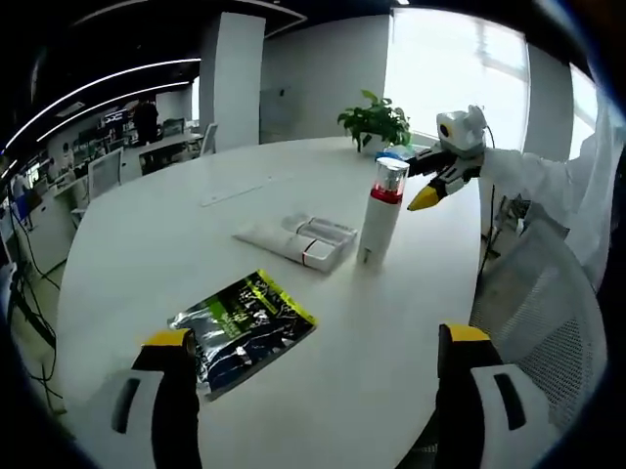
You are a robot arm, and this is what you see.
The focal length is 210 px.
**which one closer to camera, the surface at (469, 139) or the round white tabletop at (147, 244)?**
Measured from the camera, the closer of the surface at (469, 139) and the round white tabletop at (147, 244) is the surface at (469, 139).

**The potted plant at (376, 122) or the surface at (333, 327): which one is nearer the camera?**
In this photo, of the potted plant at (376, 122) and the surface at (333, 327), the one closer to the camera is the surface at (333, 327).

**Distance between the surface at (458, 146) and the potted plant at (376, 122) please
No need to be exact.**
The potted plant at (376, 122) lies at a distance from the surface at (458, 146) of about 77cm.

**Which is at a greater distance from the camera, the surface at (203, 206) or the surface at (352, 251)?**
Comparing how far the surface at (203, 206) and the surface at (352, 251) are from the camera, the farther is the surface at (203, 206).

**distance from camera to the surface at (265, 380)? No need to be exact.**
Seen from the camera, the surface at (265, 380) lies at a depth of 17cm.

